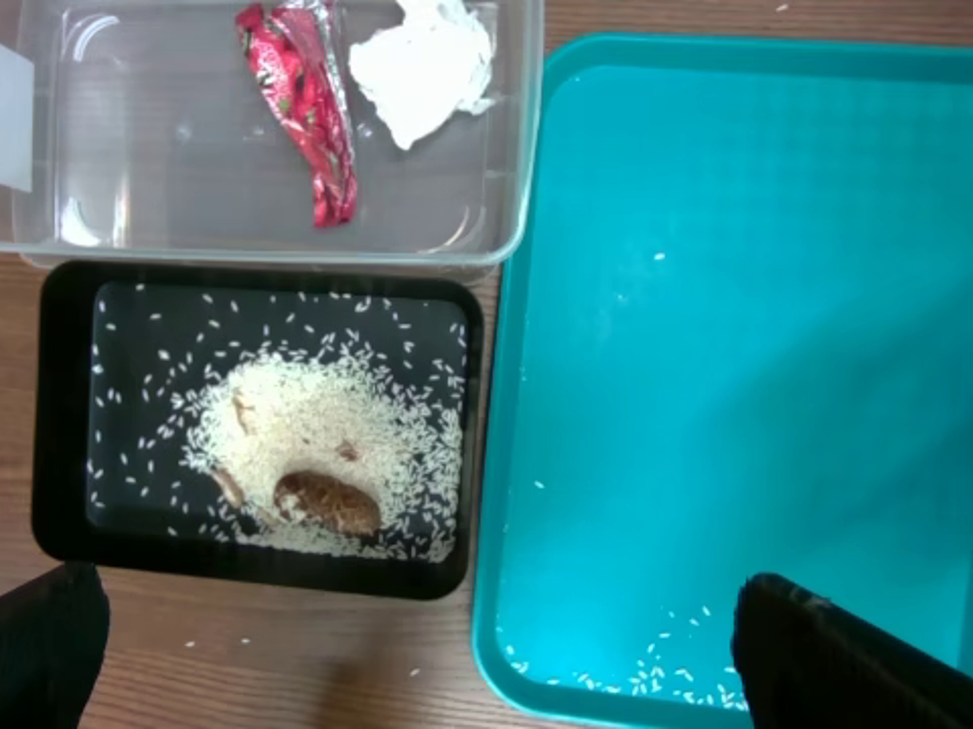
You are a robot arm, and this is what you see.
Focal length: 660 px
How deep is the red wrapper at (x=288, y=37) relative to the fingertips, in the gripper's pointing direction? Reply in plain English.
Measured along the approach axis, the fingertips are short of the red wrapper at (x=288, y=37) by 357 mm.

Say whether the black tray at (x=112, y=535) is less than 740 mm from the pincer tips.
Yes

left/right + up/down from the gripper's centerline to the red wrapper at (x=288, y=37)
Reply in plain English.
Lining up the fingers on the red wrapper at (x=288, y=37) means moving them 79 mm left and 76 mm up.

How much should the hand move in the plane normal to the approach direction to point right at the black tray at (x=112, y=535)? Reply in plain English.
To line the gripper up with the black tray at (x=112, y=535) in its own frame, it should move 205 mm left and 220 mm down.

